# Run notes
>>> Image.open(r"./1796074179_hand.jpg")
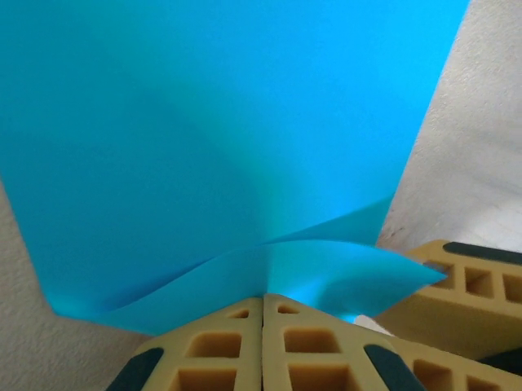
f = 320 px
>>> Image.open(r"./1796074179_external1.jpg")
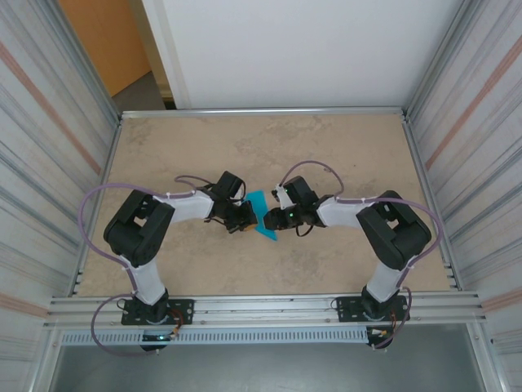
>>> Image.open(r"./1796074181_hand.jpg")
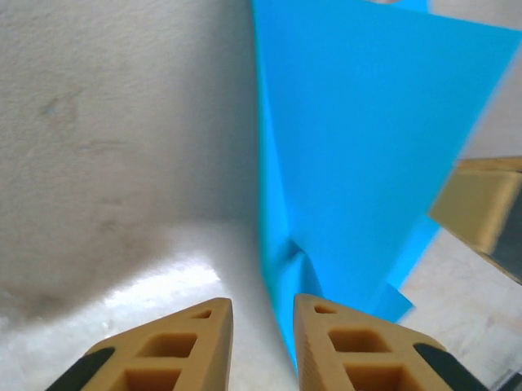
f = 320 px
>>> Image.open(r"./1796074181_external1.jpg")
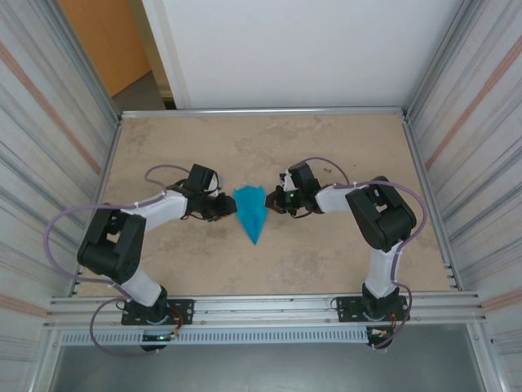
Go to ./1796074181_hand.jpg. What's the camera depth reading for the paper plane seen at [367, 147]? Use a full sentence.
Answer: The camera is separated from the paper plane seen at [367, 147] by 105 mm.
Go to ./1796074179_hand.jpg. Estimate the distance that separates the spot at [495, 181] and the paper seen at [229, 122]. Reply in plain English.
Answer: Straight-line distance, the spot at [495, 181] to the paper seen at [229, 122]: 172 mm.
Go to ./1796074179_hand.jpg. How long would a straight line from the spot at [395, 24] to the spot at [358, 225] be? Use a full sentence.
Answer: The direct distance between the spot at [395, 24] and the spot at [358, 225] works out to 59 mm.
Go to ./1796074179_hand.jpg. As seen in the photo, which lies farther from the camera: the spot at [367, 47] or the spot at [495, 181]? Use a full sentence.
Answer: Comparing how far the spot at [367, 47] and the spot at [495, 181] are from the camera, the farther is the spot at [495, 181].
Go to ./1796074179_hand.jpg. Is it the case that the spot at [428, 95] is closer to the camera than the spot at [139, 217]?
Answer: Nope.
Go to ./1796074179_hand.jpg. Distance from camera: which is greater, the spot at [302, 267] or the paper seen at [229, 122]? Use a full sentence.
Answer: Of the spot at [302, 267] and the paper seen at [229, 122], the one sitting further away is the spot at [302, 267].
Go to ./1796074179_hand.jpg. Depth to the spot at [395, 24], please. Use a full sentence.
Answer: The spot at [395, 24] appears at a camera distance of 71 mm.
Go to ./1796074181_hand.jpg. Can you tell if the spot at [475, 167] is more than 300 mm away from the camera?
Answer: Nope.
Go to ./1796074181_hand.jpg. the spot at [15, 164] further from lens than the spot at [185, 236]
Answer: Nope.
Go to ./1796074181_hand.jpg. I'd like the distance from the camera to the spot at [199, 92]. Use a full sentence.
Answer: The picture puts the spot at [199, 92] at a depth of 102 mm.
